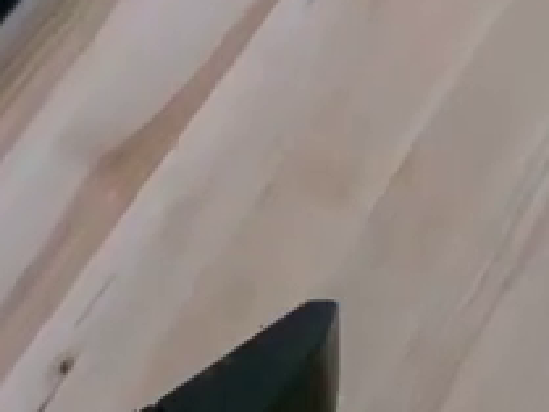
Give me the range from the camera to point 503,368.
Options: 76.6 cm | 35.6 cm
35.6 cm
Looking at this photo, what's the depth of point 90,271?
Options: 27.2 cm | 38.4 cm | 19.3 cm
38.4 cm
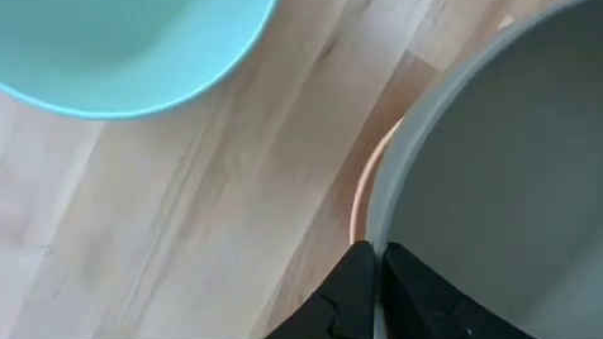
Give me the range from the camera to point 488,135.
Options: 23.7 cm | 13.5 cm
13.5 cm
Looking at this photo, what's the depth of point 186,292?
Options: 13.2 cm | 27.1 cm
27.1 cm
